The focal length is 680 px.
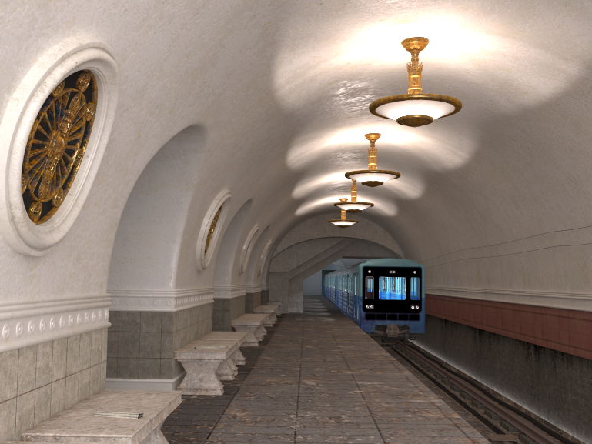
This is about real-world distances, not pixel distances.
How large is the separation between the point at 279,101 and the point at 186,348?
10.5 feet

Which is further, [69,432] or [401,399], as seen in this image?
[401,399]

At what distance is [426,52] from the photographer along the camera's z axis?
7910mm

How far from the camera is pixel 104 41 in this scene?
3.81 metres

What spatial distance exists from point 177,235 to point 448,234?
433 inches

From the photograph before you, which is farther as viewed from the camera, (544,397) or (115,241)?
(544,397)

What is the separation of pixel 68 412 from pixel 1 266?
1.31m

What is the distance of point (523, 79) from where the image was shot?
7926mm

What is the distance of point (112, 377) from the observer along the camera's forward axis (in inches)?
313

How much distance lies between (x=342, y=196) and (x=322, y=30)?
14.9m

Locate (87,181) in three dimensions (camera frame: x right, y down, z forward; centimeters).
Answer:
(-129, -25, 423)

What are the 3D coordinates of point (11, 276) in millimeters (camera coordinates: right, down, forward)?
(-1485, 286, 3576)

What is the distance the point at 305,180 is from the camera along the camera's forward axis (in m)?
16.0

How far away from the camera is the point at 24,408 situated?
3.76 meters

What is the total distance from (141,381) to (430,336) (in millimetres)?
16020

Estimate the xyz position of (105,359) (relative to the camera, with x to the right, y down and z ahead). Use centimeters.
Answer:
(-147, 107, 528)

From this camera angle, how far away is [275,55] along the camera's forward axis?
6.61 m

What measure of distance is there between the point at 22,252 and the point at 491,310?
12729mm

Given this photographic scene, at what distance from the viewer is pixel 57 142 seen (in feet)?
12.2

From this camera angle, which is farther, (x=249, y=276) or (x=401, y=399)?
(x=249, y=276)

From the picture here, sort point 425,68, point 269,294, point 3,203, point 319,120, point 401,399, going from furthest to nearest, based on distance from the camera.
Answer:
point 269,294 → point 319,120 → point 425,68 → point 401,399 → point 3,203

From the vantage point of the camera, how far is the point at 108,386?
7931 millimetres

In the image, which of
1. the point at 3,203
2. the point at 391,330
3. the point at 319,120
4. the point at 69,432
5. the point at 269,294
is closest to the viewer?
the point at 3,203
